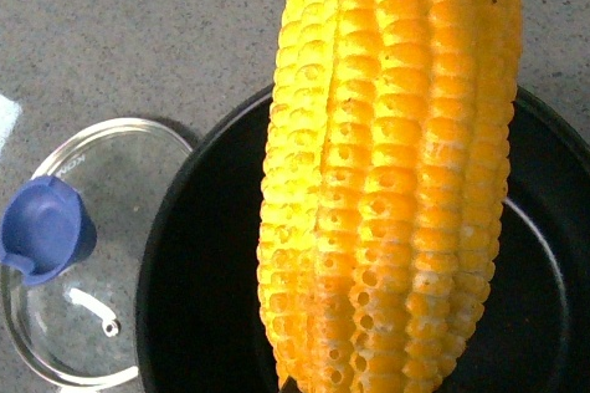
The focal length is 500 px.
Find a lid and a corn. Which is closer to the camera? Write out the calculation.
Lid: at (73, 228), depth: about 23.8 cm
Corn: at (386, 166), depth: about 8.2 cm
Compare the depths: 8.2 < 23.8
Closer to the camera: corn
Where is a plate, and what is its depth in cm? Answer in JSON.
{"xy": [552, 361], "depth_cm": 19.9}
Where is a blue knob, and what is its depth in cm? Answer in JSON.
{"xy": [46, 230], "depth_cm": 24.3}
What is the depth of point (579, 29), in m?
0.226
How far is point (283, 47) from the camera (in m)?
0.097
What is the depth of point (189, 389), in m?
0.186
